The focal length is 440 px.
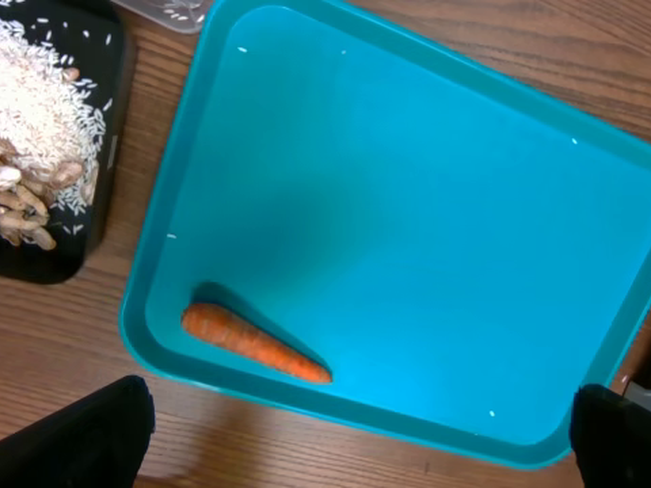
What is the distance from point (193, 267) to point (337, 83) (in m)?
0.173

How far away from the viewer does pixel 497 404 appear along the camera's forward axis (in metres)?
0.390

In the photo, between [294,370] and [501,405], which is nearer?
[294,370]

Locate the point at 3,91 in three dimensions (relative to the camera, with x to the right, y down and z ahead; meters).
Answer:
(-0.208, -0.099, 0.304)

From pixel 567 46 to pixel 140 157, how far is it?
0.328m

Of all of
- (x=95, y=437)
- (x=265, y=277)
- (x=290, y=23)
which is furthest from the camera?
(x=265, y=277)

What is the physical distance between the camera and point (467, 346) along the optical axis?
374mm

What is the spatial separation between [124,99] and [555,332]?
39.1 centimetres

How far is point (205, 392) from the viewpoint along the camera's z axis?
0.372 m

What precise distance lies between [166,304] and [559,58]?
0.355 meters

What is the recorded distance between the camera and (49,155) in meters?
0.315

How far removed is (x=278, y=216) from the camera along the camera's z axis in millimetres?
338

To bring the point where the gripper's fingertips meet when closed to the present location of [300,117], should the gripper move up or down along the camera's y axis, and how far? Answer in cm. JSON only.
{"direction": "up", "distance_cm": 12.5}

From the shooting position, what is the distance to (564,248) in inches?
14.05

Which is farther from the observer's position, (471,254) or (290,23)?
(471,254)

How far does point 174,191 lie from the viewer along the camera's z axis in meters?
0.327

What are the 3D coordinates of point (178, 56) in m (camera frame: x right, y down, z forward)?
(-0.100, -0.129, 0.312)

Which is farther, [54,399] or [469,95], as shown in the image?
[54,399]

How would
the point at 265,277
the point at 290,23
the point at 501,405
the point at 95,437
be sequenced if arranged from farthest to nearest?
the point at 501,405 → the point at 265,277 → the point at 290,23 → the point at 95,437

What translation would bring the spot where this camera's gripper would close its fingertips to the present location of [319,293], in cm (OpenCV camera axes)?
(-1.1, 0.5, 25.9)

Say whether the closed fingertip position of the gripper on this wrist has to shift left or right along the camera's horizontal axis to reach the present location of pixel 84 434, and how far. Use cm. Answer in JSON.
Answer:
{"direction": "left", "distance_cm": 4.7}

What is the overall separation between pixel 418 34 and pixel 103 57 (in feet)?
0.711

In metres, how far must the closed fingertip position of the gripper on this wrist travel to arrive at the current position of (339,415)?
0.295

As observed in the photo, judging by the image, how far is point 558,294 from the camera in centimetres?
36.7

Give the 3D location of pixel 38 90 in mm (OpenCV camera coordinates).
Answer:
(-188, -101, 306)

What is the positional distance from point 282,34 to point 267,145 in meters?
0.076

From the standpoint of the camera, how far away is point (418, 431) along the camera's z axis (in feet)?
1.265
